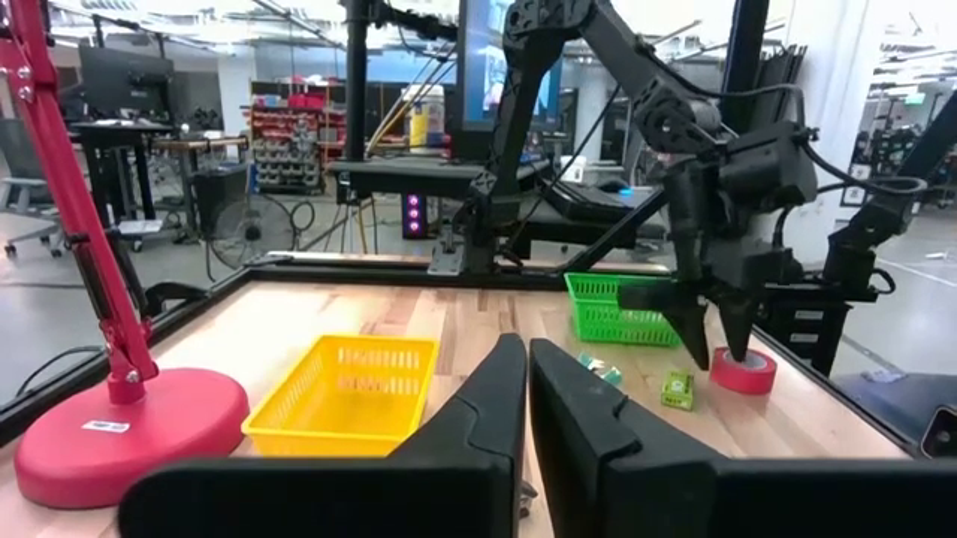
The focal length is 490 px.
**The yellow bin at [344, 392] is on the left or the right of the end effector? Format: JSON**
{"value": "left"}

